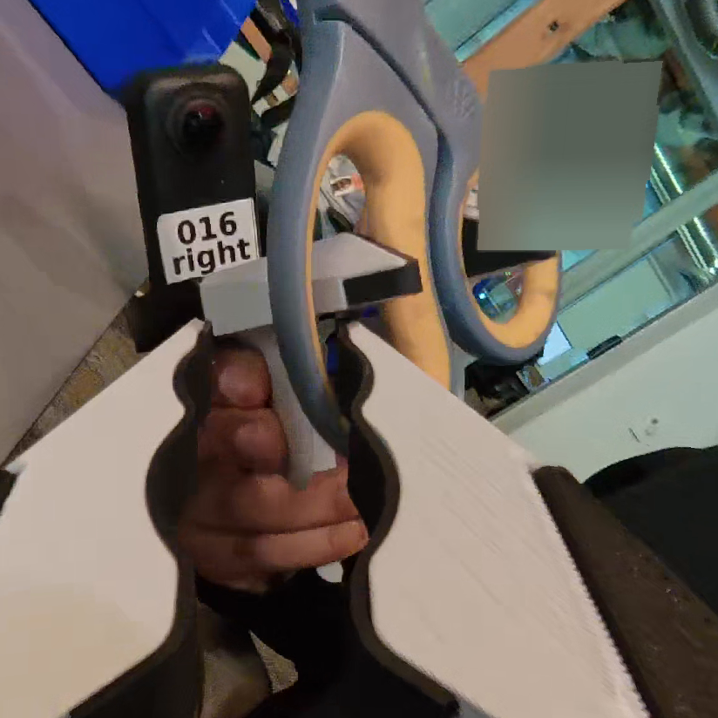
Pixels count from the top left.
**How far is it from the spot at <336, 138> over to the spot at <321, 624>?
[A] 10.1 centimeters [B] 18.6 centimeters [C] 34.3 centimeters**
[B] 18.6 centimeters

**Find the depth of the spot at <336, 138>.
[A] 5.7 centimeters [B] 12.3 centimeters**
[B] 12.3 centimeters

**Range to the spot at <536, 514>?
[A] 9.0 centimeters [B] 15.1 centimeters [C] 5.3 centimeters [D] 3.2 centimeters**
[A] 9.0 centimeters

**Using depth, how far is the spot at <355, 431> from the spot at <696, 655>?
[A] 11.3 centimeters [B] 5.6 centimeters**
[B] 5.6 centimeters

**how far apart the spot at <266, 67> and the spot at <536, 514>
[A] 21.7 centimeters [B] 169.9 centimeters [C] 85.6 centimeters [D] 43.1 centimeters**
[B] 169.9 centimeters

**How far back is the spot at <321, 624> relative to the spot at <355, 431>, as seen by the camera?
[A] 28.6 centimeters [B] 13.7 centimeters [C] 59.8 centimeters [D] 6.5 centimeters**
[B] 13.7 centimeters

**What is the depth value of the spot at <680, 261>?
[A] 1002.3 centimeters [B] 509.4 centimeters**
[B] 509.4 centimeters

